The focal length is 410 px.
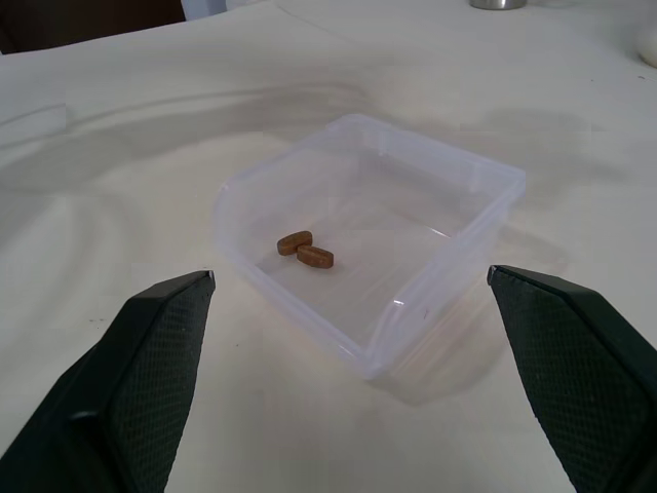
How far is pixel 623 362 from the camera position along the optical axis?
61 mm

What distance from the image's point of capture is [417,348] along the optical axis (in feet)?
0.571

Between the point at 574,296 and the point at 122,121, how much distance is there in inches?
15.65

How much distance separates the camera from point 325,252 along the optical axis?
213mm

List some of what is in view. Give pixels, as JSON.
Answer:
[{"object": "box", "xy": [467, 175]}]

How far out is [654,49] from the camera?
360 millimetres

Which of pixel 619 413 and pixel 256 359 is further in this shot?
pixel 256 359

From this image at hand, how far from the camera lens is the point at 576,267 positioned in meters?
0.200

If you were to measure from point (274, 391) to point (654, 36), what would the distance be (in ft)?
1.462

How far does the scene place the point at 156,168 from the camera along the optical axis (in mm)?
306

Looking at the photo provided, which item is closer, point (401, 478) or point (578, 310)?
point (578, 310)

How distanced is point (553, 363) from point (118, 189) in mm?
293

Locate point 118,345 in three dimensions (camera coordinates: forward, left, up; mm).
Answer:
(65, 33, -16)

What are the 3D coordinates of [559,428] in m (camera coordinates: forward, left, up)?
(0.074, -0.044, -0.034)

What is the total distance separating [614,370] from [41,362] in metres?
0.219

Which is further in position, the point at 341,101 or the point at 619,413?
the point at 341,101

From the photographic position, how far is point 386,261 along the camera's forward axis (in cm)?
21.6

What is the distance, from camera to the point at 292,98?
382 millimetres
